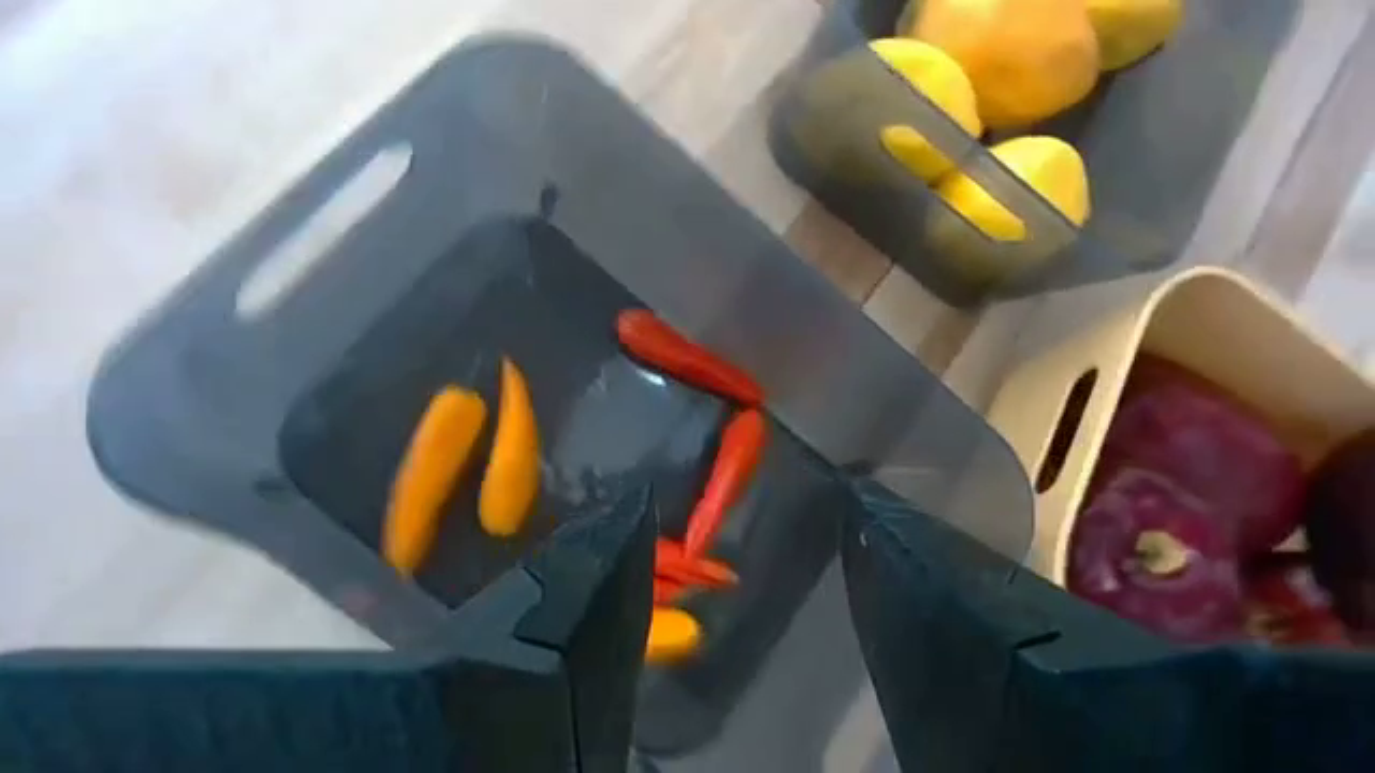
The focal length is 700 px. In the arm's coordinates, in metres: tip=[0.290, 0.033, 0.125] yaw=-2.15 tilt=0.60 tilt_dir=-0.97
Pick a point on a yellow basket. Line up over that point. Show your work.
Yellow basket: at (1210, 321)
Spot straight below the gripper: (621, 524)
Error right in the picture ≈ 0.196 m
Error up in the picture ≈ 0.070 m
Picture right, in the arm's axes = (cos(yaw), sin(yaw)) = (cos(-2.15), sin(-2.15)) = (-0.547, -0.837)
Picture up, in the arm's axes = (-sin(yaw), cos(yaw)) = (0.837, -0.547)
Move = error right × picture right + error up × picture up = 0.196 × (-0.547, -0.837) + 0.070 × (0.837, -0.547) = (-0.049, -0.202) m
New position = tip + move = (0.290, 0.033) + (-0.049, -0.202) = (0.241, -0.169) m
Distance to move = √((-0.049)² + (-0.202)²) = 0.208 m
Lined up to begin with (within 0.02 m)? 0.208 ≥ 0.02, so no
